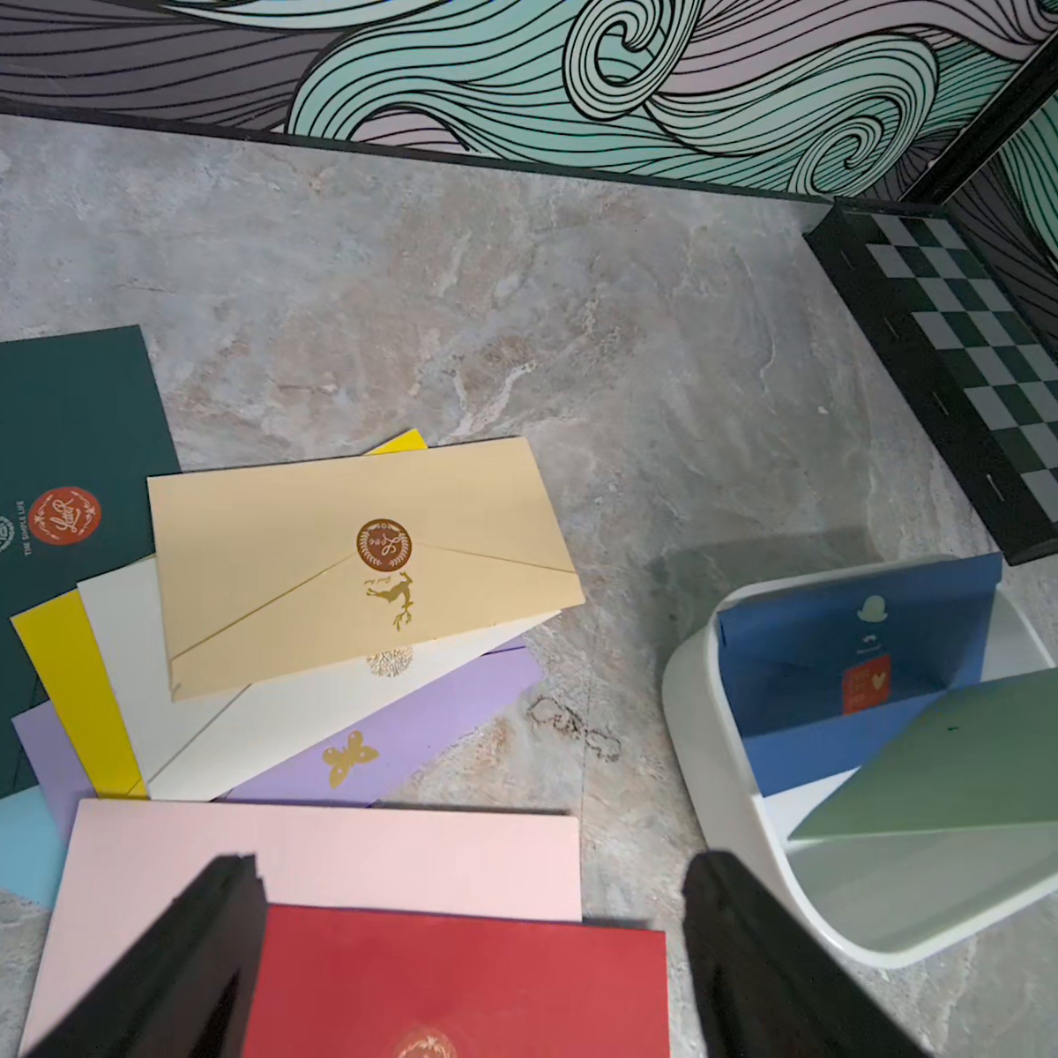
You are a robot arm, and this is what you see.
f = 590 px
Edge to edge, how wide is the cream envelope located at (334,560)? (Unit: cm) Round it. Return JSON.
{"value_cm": 11}
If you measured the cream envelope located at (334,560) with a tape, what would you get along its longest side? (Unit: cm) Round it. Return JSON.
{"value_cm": 22}
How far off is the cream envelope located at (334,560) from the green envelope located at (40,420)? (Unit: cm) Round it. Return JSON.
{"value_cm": 16}
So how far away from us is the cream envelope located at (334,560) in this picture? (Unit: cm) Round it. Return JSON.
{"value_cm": 32}
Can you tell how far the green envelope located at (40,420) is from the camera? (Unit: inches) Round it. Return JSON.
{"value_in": 12}
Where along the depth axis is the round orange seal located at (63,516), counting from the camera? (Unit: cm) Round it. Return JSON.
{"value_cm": 29}
